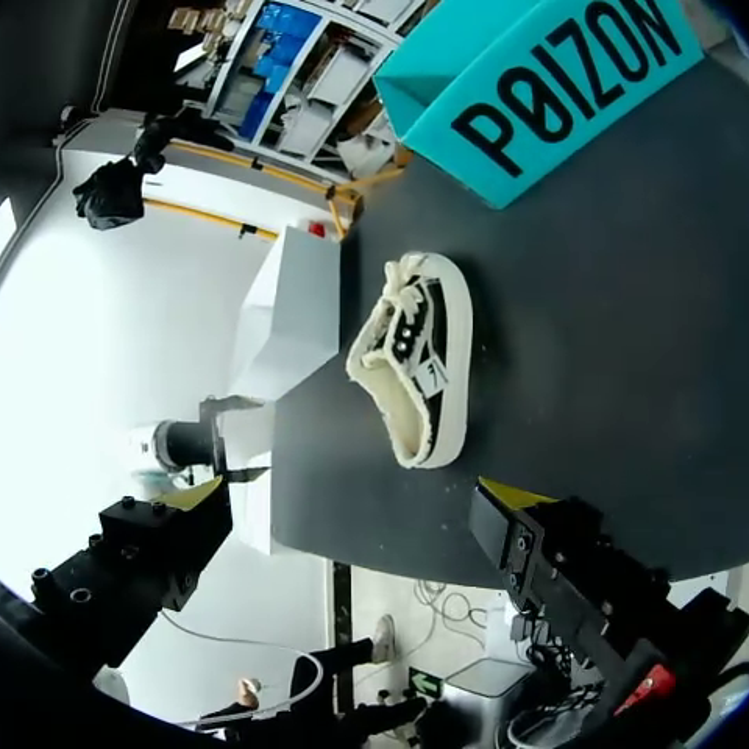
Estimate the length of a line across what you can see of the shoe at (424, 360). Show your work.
True span ~ 14.0 cm
Endpoints: (347, 356), (470, 363)
Span in pixels = sqrt((470 - 347)**2 + (363 - 356)**2) = 123 px
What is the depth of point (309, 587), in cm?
156.0
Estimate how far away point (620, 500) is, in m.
0.175
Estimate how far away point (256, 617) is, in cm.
134.2
